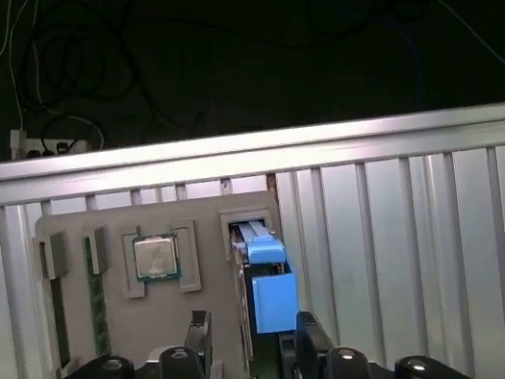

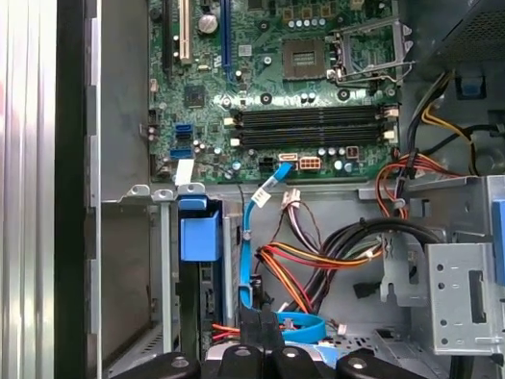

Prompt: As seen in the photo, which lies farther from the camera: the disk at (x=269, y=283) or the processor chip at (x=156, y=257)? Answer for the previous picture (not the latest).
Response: the processor chip

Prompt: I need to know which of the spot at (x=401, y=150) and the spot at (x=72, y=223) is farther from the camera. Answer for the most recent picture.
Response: the spot at (x=401, y=150)

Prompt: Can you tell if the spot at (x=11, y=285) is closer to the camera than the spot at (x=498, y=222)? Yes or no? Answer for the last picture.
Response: no

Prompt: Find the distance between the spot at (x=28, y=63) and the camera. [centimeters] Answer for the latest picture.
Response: 41.4 centimeters

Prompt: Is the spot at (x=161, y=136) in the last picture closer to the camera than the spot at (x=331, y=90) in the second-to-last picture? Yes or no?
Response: yes

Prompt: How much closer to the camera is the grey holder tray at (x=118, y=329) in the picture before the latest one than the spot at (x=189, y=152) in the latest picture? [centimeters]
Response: 4.9 centimeters

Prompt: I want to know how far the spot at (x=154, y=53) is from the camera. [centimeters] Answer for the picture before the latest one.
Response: 113.2 centimeters

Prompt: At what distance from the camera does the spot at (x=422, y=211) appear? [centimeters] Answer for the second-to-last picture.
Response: 34.6 centimeters

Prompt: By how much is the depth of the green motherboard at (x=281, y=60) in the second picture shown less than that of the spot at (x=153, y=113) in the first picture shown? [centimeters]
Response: 76.5 centimeters

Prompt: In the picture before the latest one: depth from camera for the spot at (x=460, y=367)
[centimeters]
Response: 35.4 centimeters

